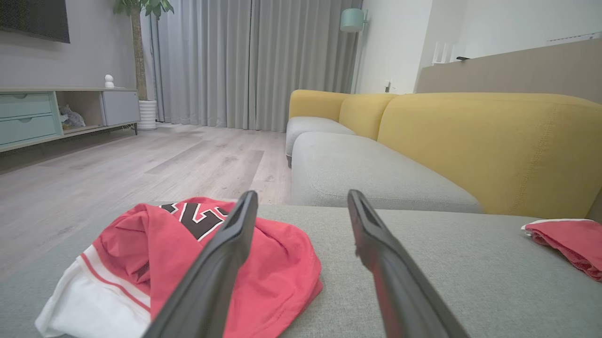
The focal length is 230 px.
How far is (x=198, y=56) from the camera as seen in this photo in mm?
3228

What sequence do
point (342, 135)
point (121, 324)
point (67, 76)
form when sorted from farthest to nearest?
point (67, 76) > point (342, 135) > point (121, 324)

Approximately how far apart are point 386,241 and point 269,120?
12.097 feet

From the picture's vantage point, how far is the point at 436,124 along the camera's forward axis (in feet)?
3.412

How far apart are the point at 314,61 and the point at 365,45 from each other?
2.454 ft

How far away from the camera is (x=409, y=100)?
1.335 m

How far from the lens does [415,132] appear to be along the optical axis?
1.195 metres

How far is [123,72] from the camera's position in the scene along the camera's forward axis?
2.656 metres

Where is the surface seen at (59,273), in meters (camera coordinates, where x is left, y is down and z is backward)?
(0.286, 0.112, -0.256)

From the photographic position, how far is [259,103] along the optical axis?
11.503ft

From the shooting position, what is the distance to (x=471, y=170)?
811 millimetres

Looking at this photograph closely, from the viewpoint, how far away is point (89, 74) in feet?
7.163

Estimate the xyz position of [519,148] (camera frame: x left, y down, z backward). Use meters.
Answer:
(-0.637, -0.090, -0.650)

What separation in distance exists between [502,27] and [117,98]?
3090 mm

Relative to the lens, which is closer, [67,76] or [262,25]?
[67,76]

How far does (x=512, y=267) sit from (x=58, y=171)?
217.2 cm

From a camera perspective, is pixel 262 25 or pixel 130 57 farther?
pixel 262 25
